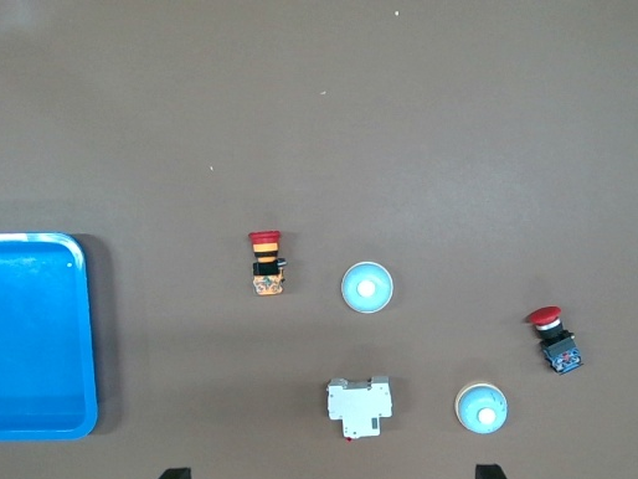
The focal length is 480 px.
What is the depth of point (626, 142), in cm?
57.6
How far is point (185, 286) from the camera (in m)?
0.61
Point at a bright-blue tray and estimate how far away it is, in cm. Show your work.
Pixel: (30, 365)
Edge pixels: (31, 233), (31, 439)
Span in the image = 439 − 233 = 206 px
Real span ≈ 26.3 cm
Depth = focal length × real span / span in the image = 480 × 26.3 / 206 = 61.3 cm
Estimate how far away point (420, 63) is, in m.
0.57
